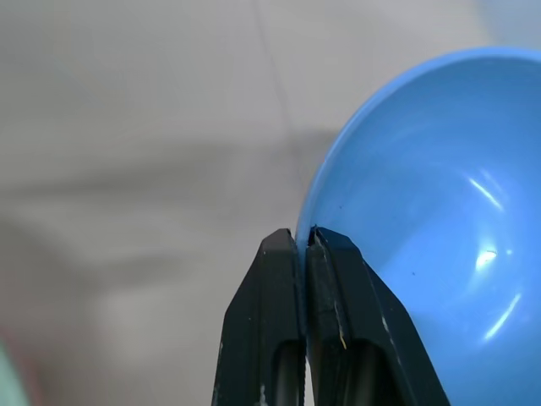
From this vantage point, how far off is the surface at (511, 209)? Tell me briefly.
The surface at (511, 209) lies at roughly 13.3 centimeters from the camera.

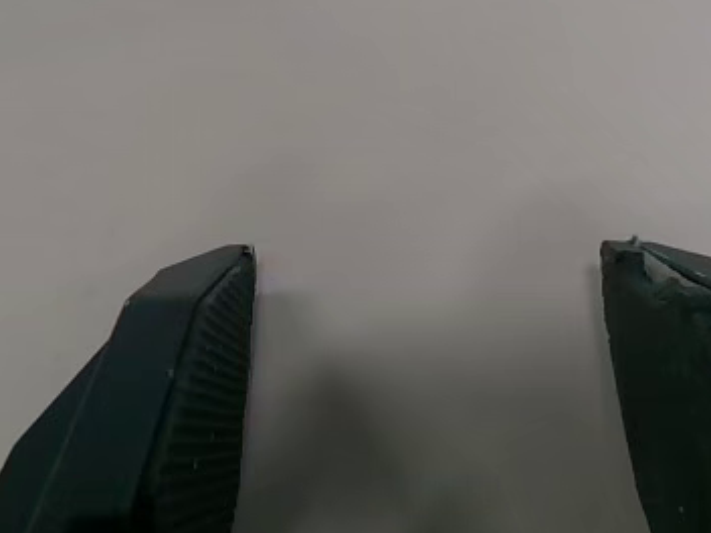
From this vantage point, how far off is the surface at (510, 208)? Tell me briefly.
The surface at (510, 208) lies at roughly 12.1 centimeters from the camera.

